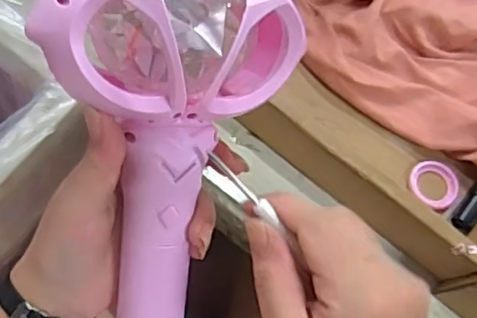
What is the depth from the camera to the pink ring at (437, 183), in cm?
43.9
